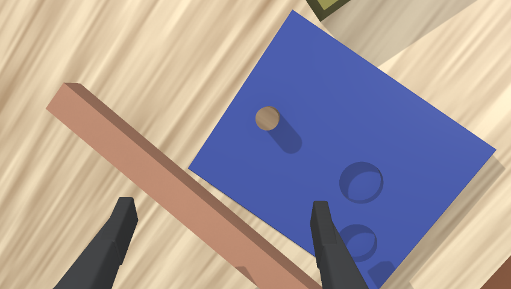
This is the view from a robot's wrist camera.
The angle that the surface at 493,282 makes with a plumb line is 0°.
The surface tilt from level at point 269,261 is 1°.
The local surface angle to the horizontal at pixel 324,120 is 0°.
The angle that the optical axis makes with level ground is 80°.
